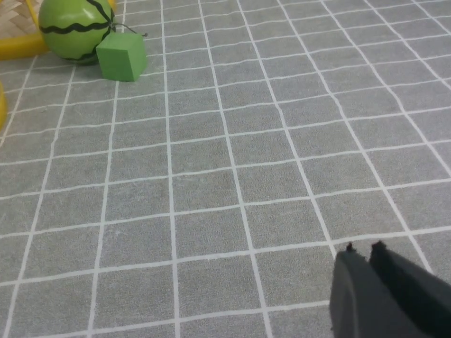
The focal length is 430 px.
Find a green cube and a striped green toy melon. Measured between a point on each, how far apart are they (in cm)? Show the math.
Green cube: pixel (120, 49), depth ~ 40.7 cm
Striped green toy melon: pixel (76, 20), depth ~ 41.2 cm
Gap across the image ~ 5.2 cm
Depth gap = 41.2 - 40.7 = 0.5 cm
Total distance = sqrt(gap across the image**2 + depth gap**2) = sqrt(5.2**2 + 0.5**2) = 5.2 cm
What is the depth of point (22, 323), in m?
0.247
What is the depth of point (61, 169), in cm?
34.2
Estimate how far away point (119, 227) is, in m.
0.292
